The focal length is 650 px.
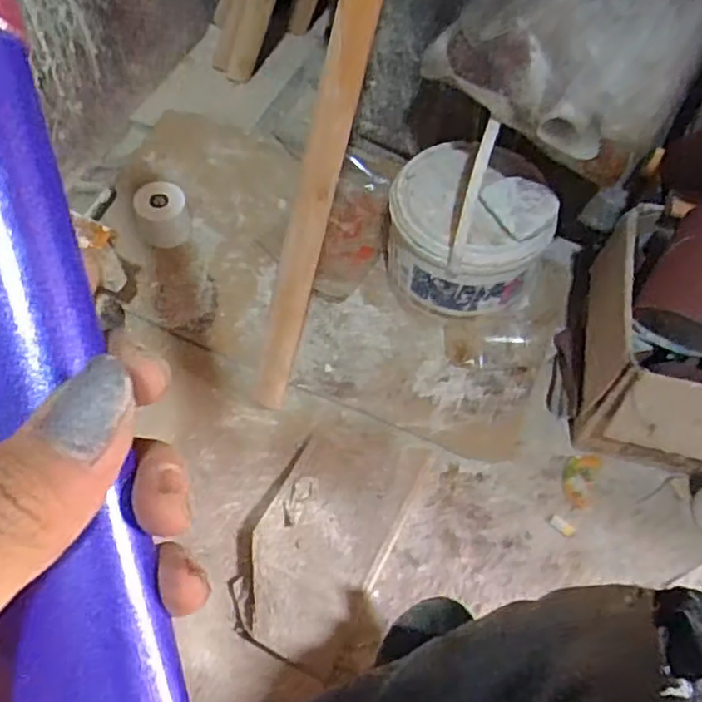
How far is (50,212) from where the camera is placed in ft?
0.435

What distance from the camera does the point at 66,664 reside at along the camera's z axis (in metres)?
0.134

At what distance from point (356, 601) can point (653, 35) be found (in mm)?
560

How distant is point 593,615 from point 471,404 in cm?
40.5

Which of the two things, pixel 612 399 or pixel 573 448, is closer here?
pixel 612 399

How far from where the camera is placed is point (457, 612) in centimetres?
57.3

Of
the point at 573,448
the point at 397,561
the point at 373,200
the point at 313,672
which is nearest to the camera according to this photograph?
the point at 313,672

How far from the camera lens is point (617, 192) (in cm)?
74.9

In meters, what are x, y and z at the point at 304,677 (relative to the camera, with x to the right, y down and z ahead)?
(-0.042, 0.289, 0.578)

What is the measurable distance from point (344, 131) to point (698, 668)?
0.479 metres

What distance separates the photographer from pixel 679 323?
1.984ft

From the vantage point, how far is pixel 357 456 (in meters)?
0.699

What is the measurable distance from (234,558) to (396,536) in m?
0.161

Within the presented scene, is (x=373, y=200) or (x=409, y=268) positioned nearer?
(x=409, y=268)

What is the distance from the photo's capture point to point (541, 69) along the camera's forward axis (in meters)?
0.581

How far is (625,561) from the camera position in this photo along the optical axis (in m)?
0.656

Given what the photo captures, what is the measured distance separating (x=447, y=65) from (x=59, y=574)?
0.626 m

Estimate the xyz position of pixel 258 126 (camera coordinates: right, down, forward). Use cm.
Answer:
(-13.7, -33.3, 96.8)

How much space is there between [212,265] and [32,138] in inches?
27.99

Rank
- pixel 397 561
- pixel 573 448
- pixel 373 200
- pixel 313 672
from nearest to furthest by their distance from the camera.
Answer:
pixel 313 672 < pixel 397 561 < pixel 573 448 < pixel 373 200

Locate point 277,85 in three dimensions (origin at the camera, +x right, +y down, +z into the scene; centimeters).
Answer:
(-11.1, -40.0, 98.5)

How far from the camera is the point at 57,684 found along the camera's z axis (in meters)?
0.134
